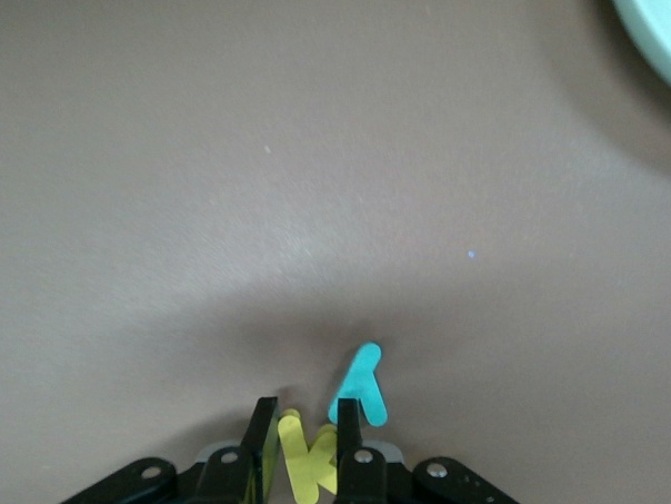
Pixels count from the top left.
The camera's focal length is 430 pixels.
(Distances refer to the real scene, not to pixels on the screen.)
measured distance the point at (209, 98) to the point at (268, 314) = 3.7 in
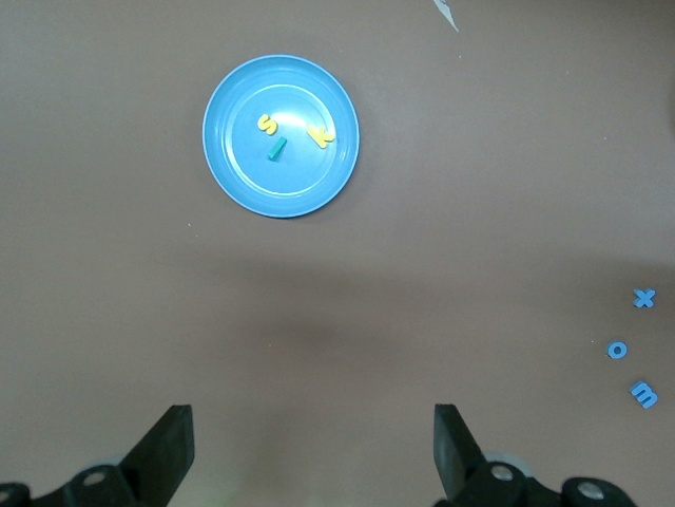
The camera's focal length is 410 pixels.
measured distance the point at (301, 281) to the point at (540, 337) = 13.6 in
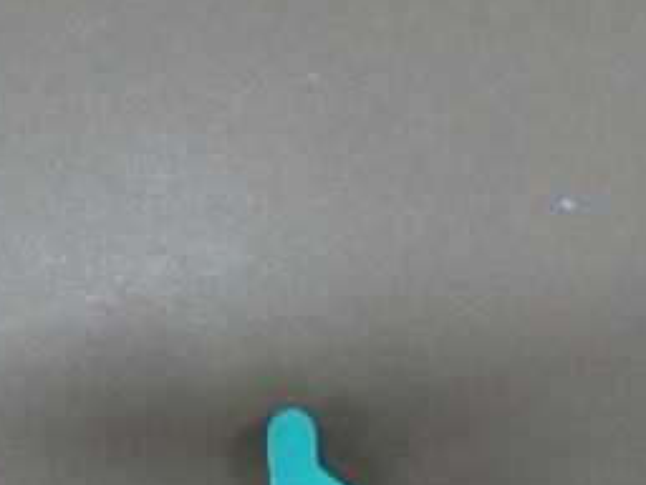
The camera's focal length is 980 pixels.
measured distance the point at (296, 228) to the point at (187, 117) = 1.1 in
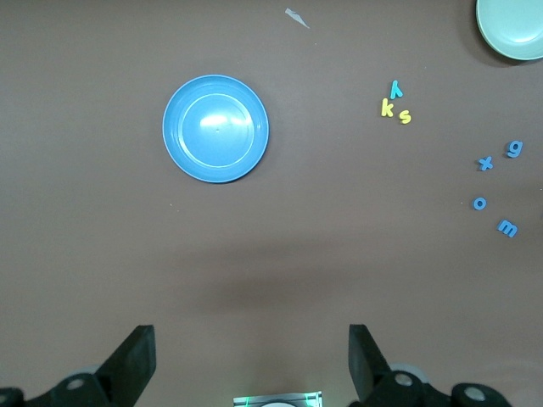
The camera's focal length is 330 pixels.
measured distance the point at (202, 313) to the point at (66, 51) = 22.6 in
